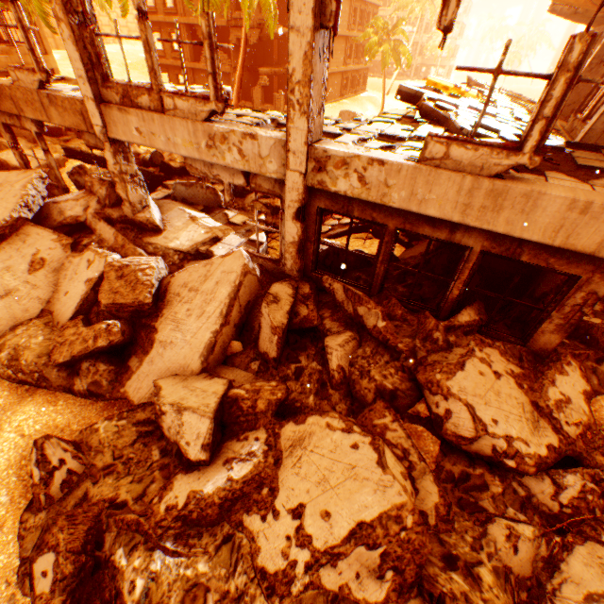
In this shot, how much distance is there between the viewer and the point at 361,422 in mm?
4516

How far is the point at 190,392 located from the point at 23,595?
2.77 meters

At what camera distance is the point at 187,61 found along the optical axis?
28547 millimetres

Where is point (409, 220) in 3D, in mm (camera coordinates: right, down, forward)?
(1790, -1364, 5047)

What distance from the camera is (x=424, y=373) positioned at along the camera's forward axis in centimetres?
465

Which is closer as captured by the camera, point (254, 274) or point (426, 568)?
point (426, 568)

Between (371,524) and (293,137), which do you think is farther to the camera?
(293,137)

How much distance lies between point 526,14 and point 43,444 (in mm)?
109917

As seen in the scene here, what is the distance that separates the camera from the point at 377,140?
19.5 ft

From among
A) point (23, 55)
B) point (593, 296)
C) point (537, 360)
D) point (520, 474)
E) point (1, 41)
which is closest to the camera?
point (520, 474)

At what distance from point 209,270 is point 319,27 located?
425cm

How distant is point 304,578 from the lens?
281 cm

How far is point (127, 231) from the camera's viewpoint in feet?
27.1

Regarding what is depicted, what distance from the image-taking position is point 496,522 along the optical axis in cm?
360

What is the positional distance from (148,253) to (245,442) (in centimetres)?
597

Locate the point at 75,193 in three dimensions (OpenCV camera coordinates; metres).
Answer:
(-6.58, -3.15, 8.80)

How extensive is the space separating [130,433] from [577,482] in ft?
21.3

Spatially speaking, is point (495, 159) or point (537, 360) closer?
point (495, 159)

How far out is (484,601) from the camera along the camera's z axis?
2854 millimetres

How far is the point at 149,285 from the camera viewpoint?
603cm

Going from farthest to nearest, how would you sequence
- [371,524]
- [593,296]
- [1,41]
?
[1,41] > [593,296] > [371,524]

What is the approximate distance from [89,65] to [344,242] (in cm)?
698

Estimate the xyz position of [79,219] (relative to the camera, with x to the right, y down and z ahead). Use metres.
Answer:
(-6.17, -2.29, 8.38)
